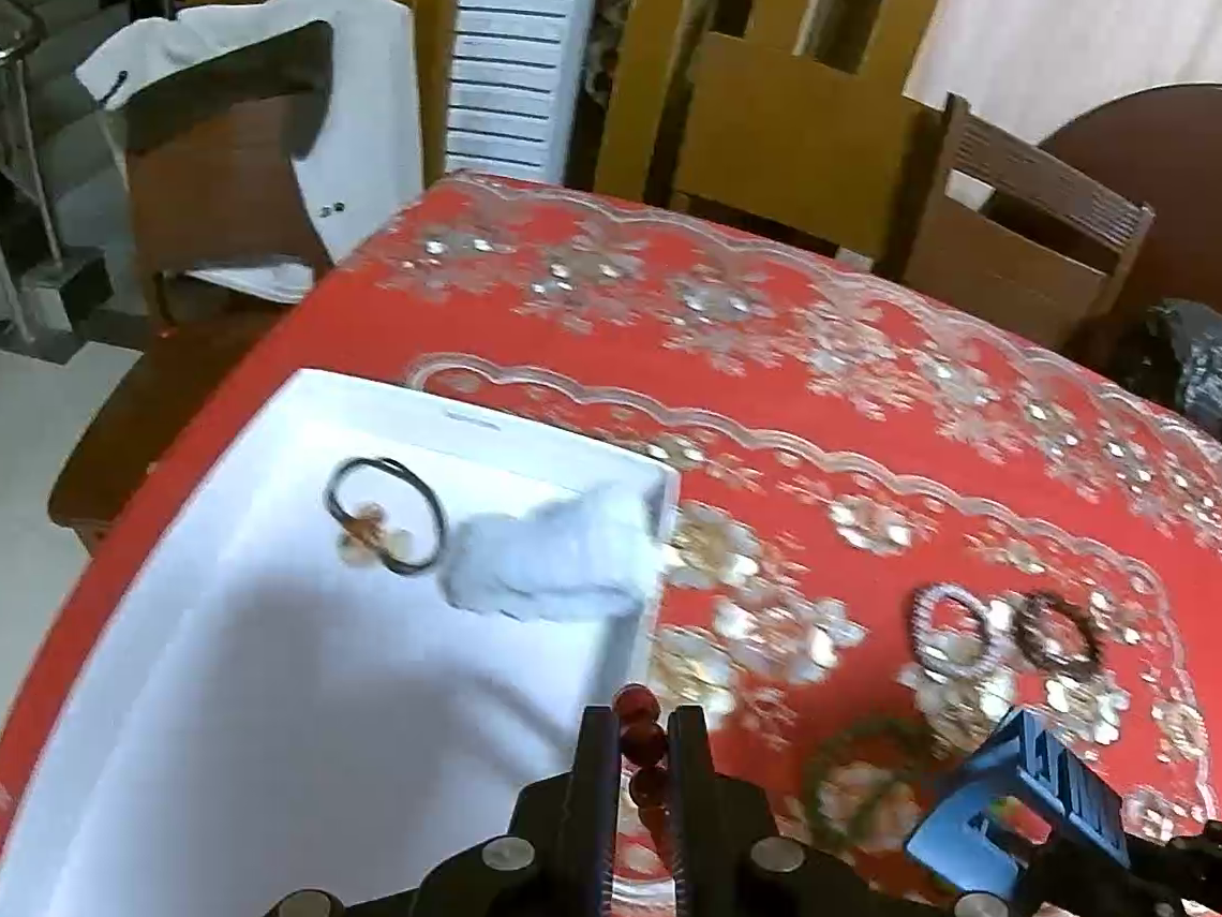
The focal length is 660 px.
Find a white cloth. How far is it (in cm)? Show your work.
Pixel: (556, 562)
Opposite edges: (553, 500), (553, 622)
Size in pixels = 622 - 500 = 122 px
True size ~ 5.2 cm
Depth = focal length * true size / size in pixels = 660 * 5.2 / 122 = 28.1 cm
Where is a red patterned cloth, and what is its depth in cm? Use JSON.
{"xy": [862, 439], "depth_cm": 41.3}
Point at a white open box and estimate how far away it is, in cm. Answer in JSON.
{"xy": [240, 696], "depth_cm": 23.3}
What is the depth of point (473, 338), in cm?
39.6
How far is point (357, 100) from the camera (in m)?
0.665
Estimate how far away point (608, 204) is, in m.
0.549
